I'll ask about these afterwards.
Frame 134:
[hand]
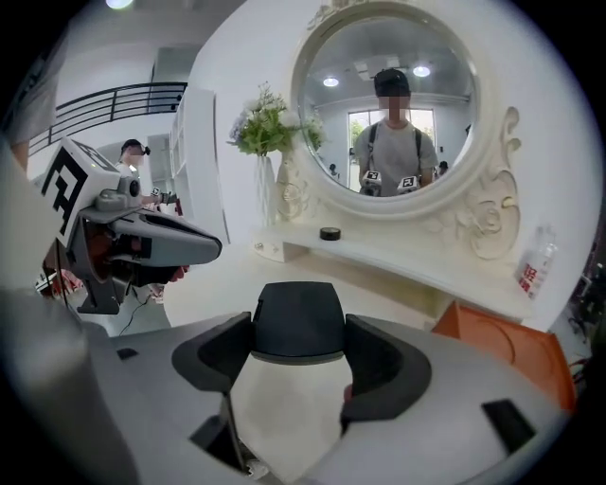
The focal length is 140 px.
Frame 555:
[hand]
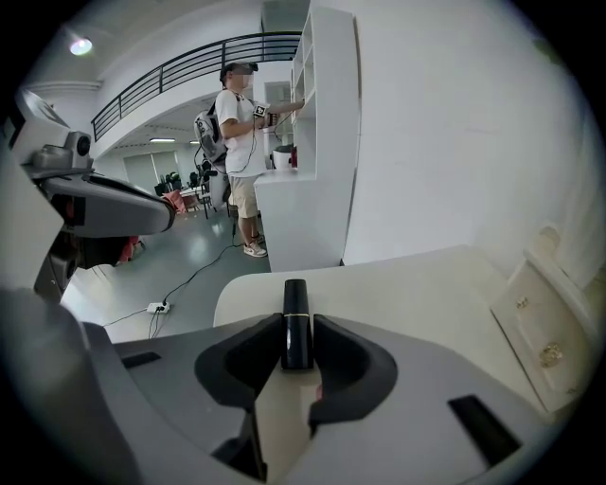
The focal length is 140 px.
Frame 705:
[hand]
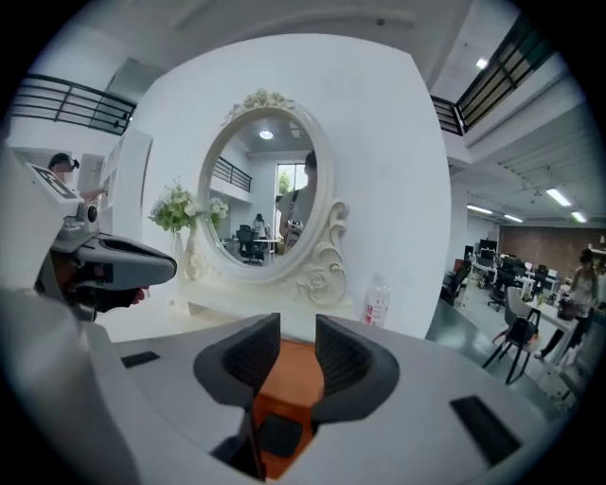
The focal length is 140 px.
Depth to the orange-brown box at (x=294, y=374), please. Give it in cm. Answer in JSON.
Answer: {"answer_cm": 21.4}
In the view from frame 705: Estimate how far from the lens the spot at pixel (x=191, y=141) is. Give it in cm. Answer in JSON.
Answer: {"answer_cm": 47.3}
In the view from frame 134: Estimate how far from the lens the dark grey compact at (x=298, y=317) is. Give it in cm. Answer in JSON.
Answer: {"answer_cm": 10.6}
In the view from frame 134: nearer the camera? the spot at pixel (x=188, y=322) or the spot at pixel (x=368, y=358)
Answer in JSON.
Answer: {"answer": "spot at pixel (x=368, y=358)"}
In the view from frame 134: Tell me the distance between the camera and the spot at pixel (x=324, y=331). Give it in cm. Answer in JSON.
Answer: {"answer_cm": 9.9}
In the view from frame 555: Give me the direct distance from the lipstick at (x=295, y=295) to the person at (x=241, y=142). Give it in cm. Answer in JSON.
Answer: {"answer_cm": 109.6}
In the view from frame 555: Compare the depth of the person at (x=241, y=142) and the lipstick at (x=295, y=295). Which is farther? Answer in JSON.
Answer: {"answer": "person"}
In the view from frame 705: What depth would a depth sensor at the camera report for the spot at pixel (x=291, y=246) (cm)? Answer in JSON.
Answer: {"answer_cm": 45.2}
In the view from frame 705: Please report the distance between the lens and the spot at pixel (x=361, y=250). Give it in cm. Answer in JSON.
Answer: {"answer_cm": 40.1}
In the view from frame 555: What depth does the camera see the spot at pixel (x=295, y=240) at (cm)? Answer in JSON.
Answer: {"answer_cm": 99.5}
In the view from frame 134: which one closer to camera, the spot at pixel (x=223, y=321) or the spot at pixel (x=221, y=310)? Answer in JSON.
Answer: {"answer": "spot at pixel (x=223, y=321)"}
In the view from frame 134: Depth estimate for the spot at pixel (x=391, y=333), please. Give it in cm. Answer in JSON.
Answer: {"answer_cm": 6.8}
